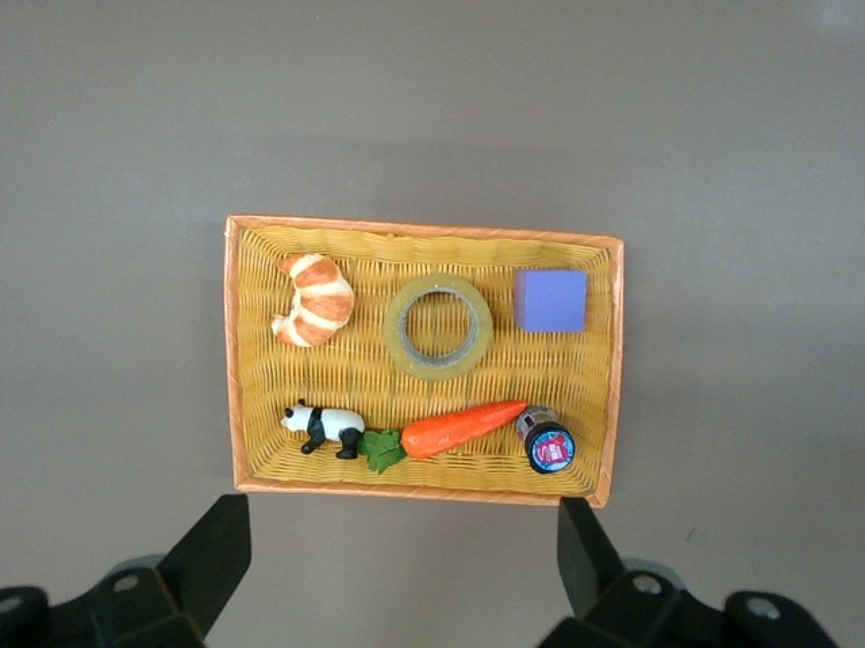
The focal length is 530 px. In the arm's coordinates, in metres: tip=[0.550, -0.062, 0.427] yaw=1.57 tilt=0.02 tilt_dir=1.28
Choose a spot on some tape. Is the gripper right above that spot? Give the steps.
Tape: pixel (427, 367)
Spot straight below the gripper: (422, 351)
Error right in the image ≈ 0.006 m
Error up in the image ≈ -0.012 m
Image right, in the arm's axes = (cos(yaw), sin(yaw)) = (cos(1.57), sin(1.57)) = (0.001, 1.000)
Image up, in the arm's axes = (-sin(yaw), cos(yaw)) = (-1.000, 0.001)
Move = error right * image right + error up * image up = 0.006 * (0.001, 1.000) + (-0.012) * (-1.000, 0.001) = (0.012, 0.006) m
Goal = tip + move = (0.550, -0.062) + (0.012, 0.006) = (0.562, -0.056) m
Length of the move = sqrt(0.012^2 + 0.006^2) = 0.013 m
Lined up (within 0.02 m)? 0.013 < 0.02, so yes
